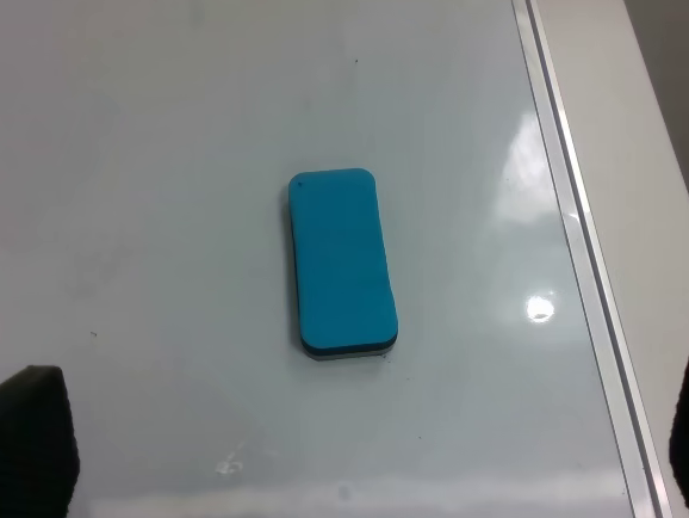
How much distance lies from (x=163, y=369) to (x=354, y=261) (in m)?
0.125

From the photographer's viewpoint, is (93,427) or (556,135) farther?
(556,135)

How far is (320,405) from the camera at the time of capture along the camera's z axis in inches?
15.57

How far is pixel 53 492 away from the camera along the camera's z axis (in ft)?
0.369

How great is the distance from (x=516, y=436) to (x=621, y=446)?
57 millimetres

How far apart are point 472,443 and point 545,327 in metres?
0.088

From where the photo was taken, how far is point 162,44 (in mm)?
549

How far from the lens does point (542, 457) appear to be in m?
0.377

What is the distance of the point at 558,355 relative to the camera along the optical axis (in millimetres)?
414

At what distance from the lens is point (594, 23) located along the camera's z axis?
0.575 m

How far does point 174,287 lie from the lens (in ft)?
1.427

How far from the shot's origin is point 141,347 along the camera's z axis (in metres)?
0.413

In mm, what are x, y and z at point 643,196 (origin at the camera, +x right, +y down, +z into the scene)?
(198, -42, 477)

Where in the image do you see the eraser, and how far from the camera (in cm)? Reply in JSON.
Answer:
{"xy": [340, 261], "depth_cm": 42.9}

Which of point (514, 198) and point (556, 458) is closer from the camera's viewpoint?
point (556, 458)

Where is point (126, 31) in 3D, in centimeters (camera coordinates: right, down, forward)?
(-16.6, -17.4, 55.6)

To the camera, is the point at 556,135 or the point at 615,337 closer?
the point at 615,337
